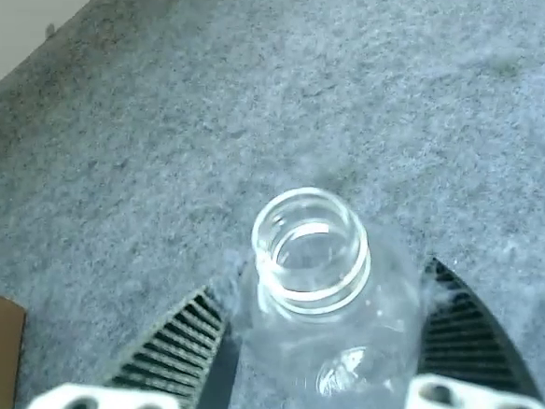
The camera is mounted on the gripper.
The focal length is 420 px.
Let me know the depth of point <65, 104>. Roughly is fine. Reply in plain English.

Approximately 36 cm.

How much extra depth does point <211, 13> have over point <412, 2>? Roughly is fine. Reply in plain English.

It's 6 cm farther away.

depth of point <434, 119>
Roughly is fine. Reply in plain English.

Estimated at 25 cm.

Distance of point <540, 318> from camera < 42 cm? Yes or no?

Yes.

depth of point <344, 165>
Roughly is fine. Reply in plain English.

That's 25 cm.

